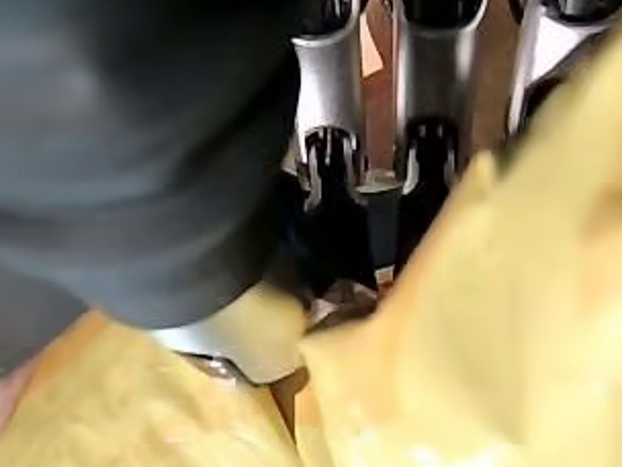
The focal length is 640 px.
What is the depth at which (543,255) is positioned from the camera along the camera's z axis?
7.2 centimetres

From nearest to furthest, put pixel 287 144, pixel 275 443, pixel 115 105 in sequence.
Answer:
pixel 115 105 → pixel 287 144 → pixel 275 443

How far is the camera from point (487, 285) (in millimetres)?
77

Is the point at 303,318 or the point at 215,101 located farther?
the point at 303,318

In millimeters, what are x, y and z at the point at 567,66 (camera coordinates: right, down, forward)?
(40, -25, 103)

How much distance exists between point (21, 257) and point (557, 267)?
5.9cm

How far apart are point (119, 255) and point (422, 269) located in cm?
3.7

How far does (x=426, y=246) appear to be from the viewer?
0.083 metres

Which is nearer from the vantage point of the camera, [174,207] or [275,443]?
[174,207]

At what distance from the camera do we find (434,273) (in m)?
0.081

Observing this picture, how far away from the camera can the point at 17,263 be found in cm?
7.2

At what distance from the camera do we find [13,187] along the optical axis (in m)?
0.064

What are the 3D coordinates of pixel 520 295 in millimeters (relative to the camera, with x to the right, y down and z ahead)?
(24, 7, 74)

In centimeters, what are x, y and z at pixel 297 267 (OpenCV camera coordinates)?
(-0.2, 0.5, 9.6)

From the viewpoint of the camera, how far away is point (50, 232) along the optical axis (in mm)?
69

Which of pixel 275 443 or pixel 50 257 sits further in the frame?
pixel 275 443

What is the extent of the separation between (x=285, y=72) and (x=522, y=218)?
3.1cm

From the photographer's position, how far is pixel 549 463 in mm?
73

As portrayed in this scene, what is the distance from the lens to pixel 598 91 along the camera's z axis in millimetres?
73

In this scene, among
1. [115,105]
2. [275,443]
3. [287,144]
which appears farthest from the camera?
[275,443]

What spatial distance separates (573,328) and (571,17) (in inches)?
2.15
